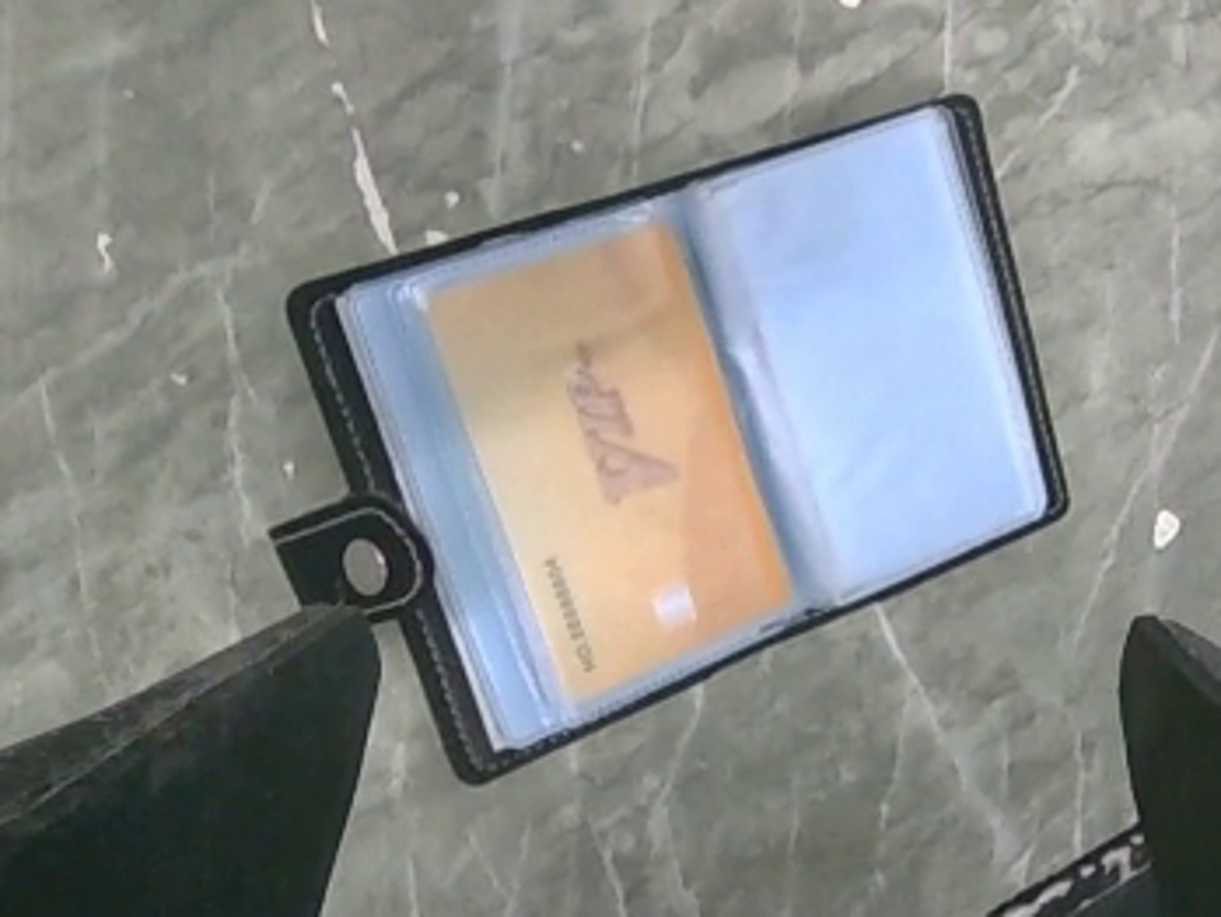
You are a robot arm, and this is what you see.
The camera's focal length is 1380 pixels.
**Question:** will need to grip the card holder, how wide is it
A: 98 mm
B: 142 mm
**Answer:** A

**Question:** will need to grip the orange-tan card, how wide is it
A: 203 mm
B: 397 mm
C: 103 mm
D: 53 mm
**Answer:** D

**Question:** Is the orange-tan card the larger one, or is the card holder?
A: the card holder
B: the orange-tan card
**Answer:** A

